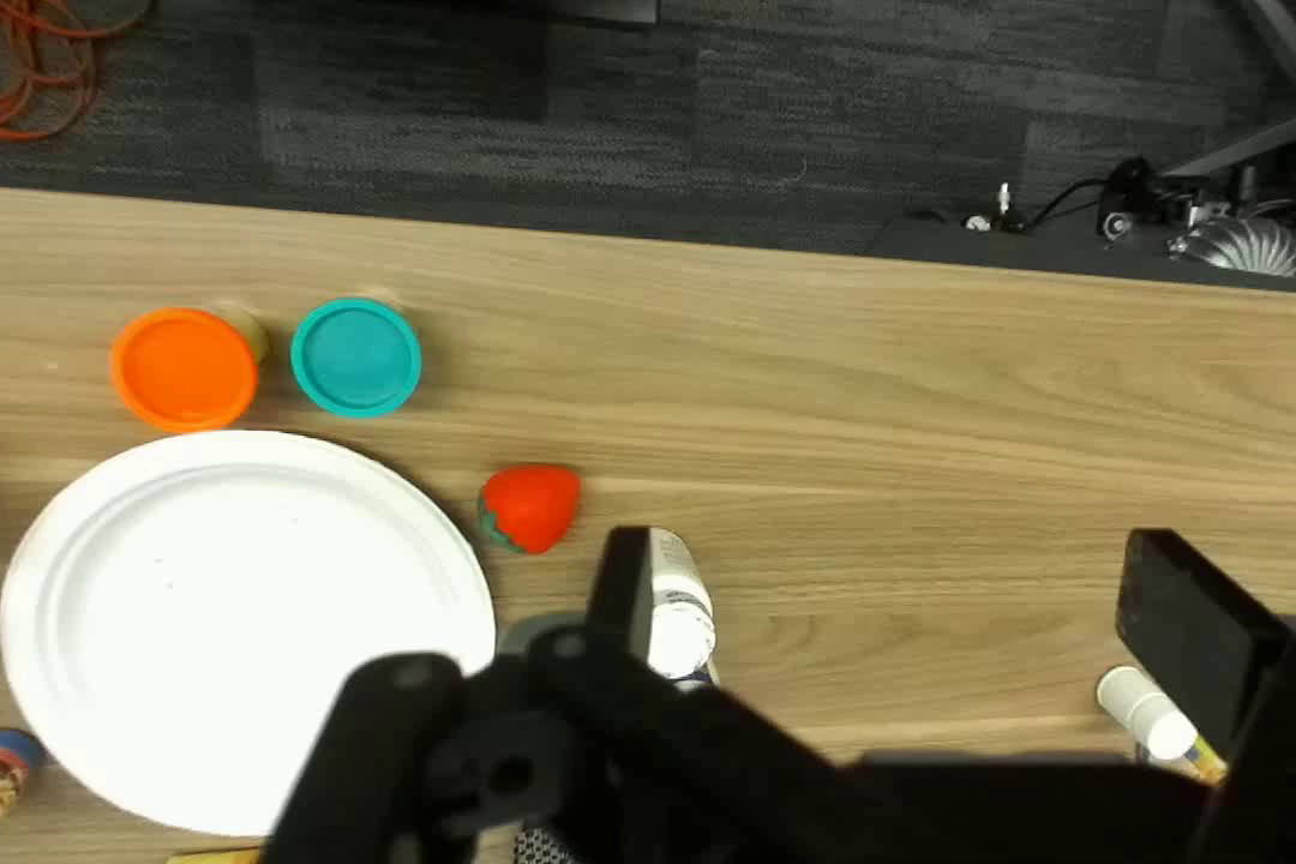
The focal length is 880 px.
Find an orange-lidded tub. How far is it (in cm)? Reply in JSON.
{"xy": [185, 367], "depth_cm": 35.7}
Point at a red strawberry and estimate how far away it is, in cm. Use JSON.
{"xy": [531, 508], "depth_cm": 41.6}
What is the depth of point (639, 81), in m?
1.409
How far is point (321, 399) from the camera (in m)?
0.367
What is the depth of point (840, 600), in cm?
51.5
